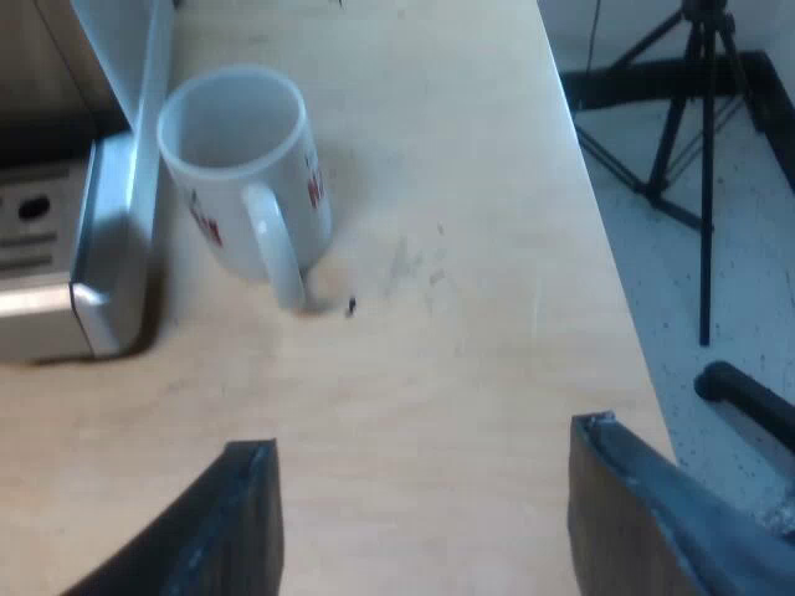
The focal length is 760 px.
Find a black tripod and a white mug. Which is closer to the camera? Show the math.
Black tripod: pixel (716, 25), depth ~ 109.3 cm
White mug: pixel (236, 142), depth ~ 46.2 cm
Compare the depths: 46.2 < 109.3
Closer: white mug
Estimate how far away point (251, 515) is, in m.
0.102
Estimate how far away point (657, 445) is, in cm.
40.1
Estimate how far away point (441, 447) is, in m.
0.409
